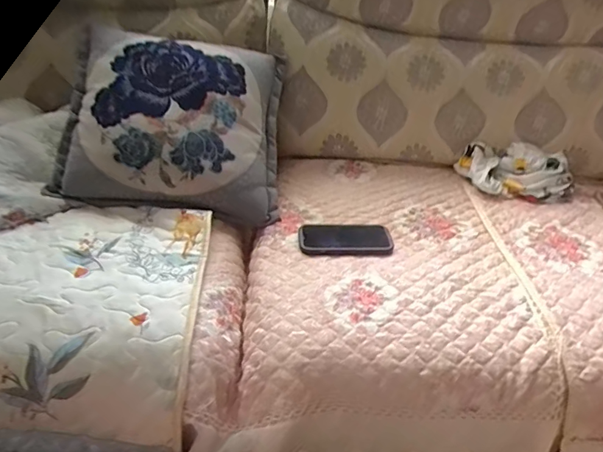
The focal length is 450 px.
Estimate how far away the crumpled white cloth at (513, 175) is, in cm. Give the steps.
Endpoints: (453, 164), (573, 184)
Real size ≈ 25.8 cm
Size in the image = √((573 - 453)² + (184 - 164)²) = 122 px
Depth = focal length × real size / size in the image = 450 × 25.8 / 122 = 95.2 cm
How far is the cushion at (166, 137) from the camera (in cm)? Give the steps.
Endpoints: (65, 125), (276, 158)
Real size ≈ 40.2 cm
Size in the image = √((276 - 65)² + (158 - 125)²) = 214 px
Depth = focal length × real size / size in the image = 450 × 40.2 / 214 = 84.5 cm
